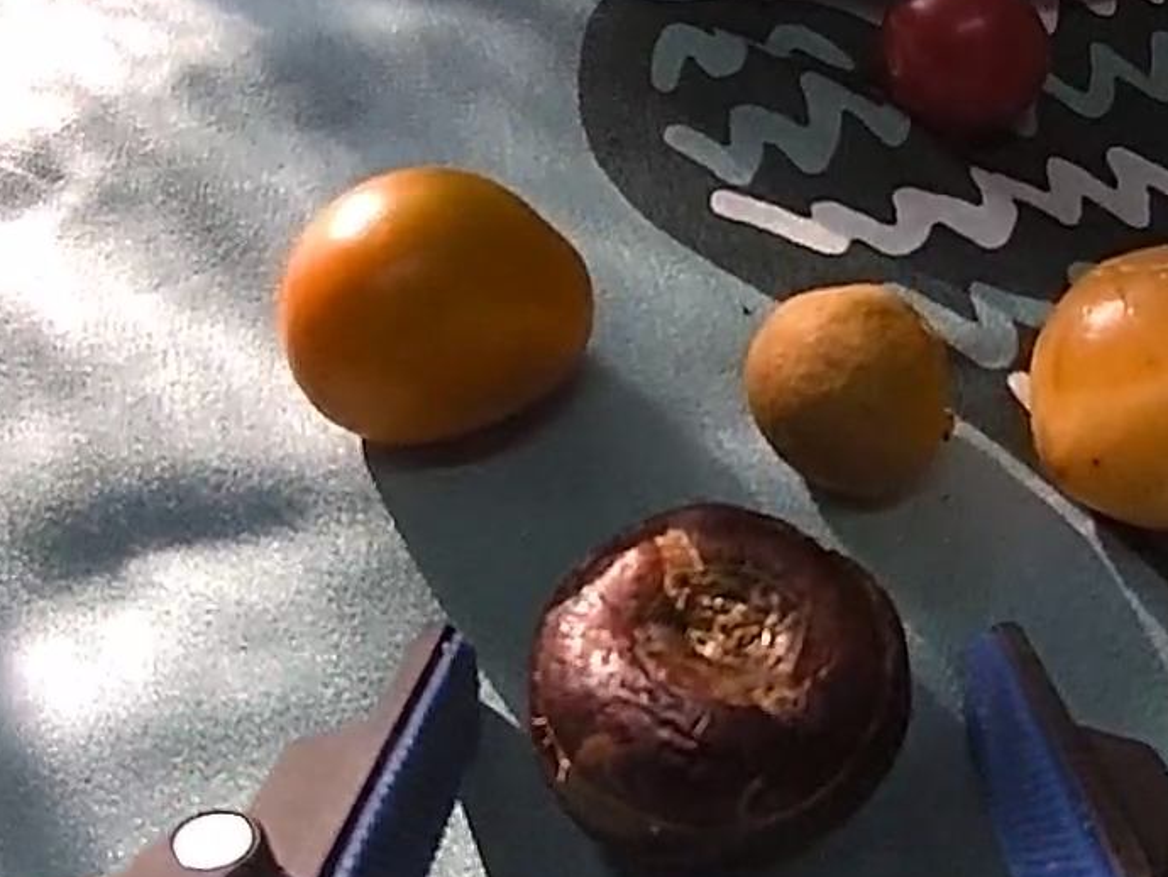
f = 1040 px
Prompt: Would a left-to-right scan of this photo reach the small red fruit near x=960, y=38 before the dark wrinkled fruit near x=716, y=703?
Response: no

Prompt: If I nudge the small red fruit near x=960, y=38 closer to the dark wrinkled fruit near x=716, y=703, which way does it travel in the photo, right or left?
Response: left

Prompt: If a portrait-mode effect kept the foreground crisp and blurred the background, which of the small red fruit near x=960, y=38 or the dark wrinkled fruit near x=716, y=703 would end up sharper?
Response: the dark wrinkled fruit

